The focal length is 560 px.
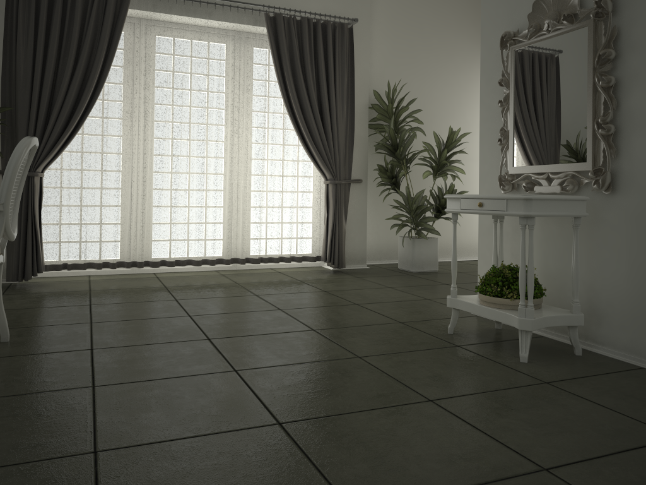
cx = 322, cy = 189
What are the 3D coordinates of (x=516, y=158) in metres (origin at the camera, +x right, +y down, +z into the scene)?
(1.17, -0.19, 3.37)

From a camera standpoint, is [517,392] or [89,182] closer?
[517,392]

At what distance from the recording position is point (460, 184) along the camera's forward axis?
701cm

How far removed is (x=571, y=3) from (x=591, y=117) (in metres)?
0.67

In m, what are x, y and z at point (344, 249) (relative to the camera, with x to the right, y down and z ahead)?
(0.22, 0.62, 5.83)

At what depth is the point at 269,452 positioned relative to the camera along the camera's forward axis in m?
1.70

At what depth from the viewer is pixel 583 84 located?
2921 mm

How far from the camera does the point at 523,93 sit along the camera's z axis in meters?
3.33

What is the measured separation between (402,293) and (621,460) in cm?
288

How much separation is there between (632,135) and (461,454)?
184 cm

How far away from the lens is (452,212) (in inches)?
126

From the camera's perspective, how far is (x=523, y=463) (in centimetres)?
165

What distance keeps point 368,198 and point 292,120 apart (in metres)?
1.49

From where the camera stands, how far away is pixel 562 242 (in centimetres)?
312

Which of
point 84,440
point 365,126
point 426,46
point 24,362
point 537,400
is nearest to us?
point 84,440

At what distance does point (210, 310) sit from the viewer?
3.77m

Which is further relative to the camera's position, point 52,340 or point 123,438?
point 52,340

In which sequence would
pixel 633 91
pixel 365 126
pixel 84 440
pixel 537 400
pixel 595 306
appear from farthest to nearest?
pixel 365 126 → pixel 595 306 → pixel 633 91 → pixel 537 400 → pixel 84 440

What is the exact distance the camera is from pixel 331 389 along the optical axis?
7.42ft

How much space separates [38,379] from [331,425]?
129cm

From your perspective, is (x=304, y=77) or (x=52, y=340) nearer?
(x=52, y=340)

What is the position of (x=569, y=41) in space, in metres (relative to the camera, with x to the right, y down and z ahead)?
(1.34, -0.80, 3.01)

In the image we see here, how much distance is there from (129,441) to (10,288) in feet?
10.9
